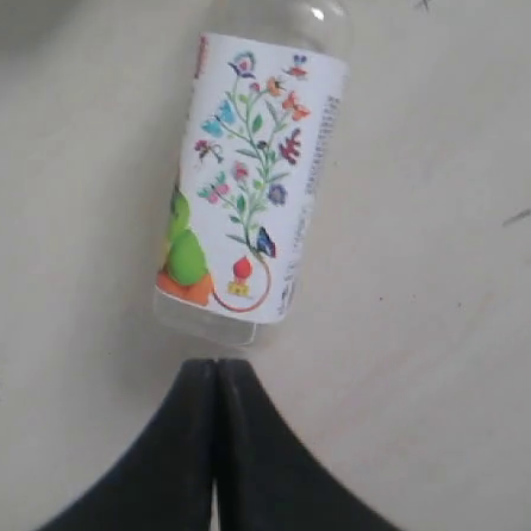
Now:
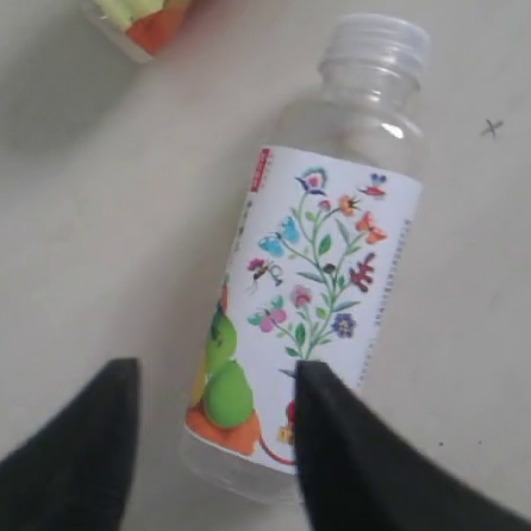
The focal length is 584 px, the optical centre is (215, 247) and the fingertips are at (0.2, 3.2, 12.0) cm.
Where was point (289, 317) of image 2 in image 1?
[231, 189]
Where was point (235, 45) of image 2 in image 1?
out of view
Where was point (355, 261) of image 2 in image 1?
[283, 137]
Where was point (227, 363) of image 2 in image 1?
[183, 232]
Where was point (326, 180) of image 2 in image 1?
[255, 63]
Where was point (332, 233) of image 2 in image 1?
[262, 113]
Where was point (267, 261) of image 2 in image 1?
[209, 141]
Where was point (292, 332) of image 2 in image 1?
[234, 203]
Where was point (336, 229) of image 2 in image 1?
[265, 108]
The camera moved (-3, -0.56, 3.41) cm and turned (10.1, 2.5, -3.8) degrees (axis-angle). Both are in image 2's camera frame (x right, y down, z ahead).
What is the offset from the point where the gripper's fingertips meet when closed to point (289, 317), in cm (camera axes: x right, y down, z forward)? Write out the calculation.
Match in image 1: (231, 189)
Lens distortion: small
Without the rotation = (231, 189) rotated by (-10.1, -2.5, 3.8) degrees = (206, 293)
Disparity in x = 206 - 289 = -83 px
Pixels from centre = 206 - 215 = -9 px
Depth = (focal length · move right - pixels from centre · move ahead) / disparity = (584 · (-3) - (-9) · 3.41) / (-83) = (-1752 - (-30.69)) / (-83) = -1721.31 / (-83) = 20.7 cm
Right of the camera = (x - centre x) · depth / focal length = (289 - 215) · 20.7 / 584 = 2.6 cm
Down from the camera = (y - centre y) · depth / focal length = (317 - 247) · 20.7 / 584 = 2.5 cm
Offset = (right, down, depth) - fingertips = (2.6, 2.5, 20.7) - (0.2, 3.2, 12.0) = (2.4, -0.7, 8.7) cm
Would closing now pinch that exact spot? no
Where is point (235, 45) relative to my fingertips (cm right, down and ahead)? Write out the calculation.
Match in image 1: out of view, so can't triangulate
Estimated depth ≈ 27.3 cm
Right of the camera = (x - centre x) · depth / focal length = (235 - 215) · 27.3 / 584 = 0.9 cm
Down from the camera = (y - centre y) · depth / focal length = (45 - 247) · 27.3 / 584 = -9.4 cm
Offset = (right, down, depth) - fingertips = (0.9, -9.4, 27.3) - (0.2, 3.2, 12.0) = (0.7, -12.6, 15.3) cm
Would closing now pinch that exact spot? no
